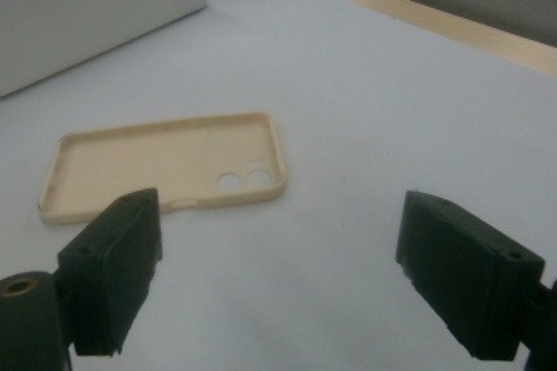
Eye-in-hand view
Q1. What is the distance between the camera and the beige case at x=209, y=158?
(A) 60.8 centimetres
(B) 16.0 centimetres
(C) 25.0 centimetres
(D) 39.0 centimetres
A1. (C)

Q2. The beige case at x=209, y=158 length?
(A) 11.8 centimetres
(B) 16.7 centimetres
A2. (B)

